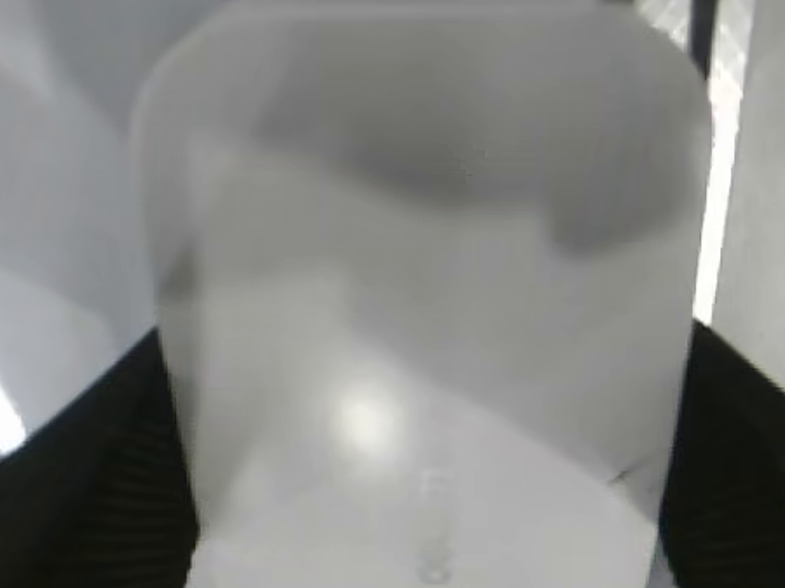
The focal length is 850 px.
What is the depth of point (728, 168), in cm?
13.6
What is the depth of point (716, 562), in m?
0.093
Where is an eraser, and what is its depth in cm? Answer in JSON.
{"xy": [424, 307], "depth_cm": 9.4}
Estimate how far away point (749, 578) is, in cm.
8.5
